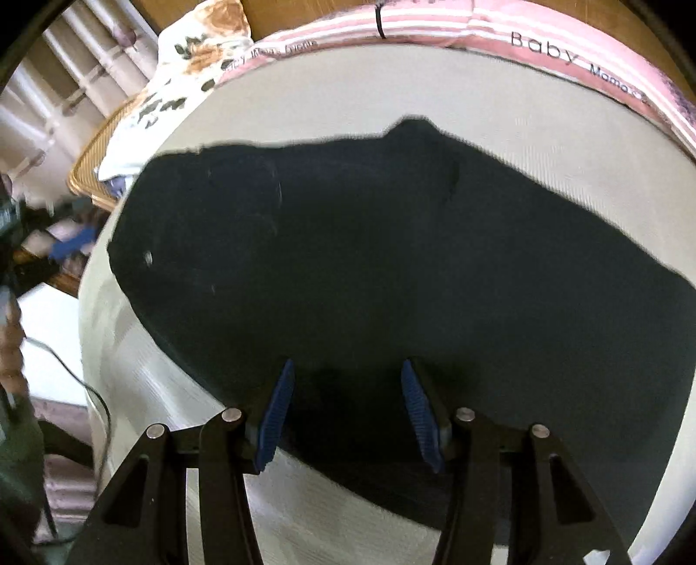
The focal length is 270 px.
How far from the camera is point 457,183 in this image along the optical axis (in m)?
0.157

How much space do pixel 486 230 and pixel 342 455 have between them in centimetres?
15.0

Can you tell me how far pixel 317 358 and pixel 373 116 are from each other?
8.75 inches

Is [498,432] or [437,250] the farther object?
[437,250]

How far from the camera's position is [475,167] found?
153 mm

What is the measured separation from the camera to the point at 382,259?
155 mm

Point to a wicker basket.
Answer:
[92, 174]

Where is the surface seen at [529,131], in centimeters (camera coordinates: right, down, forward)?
(16.2, -14.5, 16.3)

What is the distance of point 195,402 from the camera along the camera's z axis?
15.6cm

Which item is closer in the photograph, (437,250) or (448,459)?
(448,459)

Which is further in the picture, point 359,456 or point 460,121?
point 460,121

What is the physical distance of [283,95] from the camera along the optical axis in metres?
0.287

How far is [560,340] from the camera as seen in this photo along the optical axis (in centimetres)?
11.0

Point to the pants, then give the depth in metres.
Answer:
(392,261), 0.153 metres

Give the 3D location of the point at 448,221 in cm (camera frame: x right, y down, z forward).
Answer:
(6.2, -4.4, 15.1)

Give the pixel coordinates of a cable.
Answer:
[107, 413]

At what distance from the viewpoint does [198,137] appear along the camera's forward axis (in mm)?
327

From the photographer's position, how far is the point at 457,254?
143 millimetres

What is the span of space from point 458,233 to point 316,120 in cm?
19.9

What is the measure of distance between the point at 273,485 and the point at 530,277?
190mm
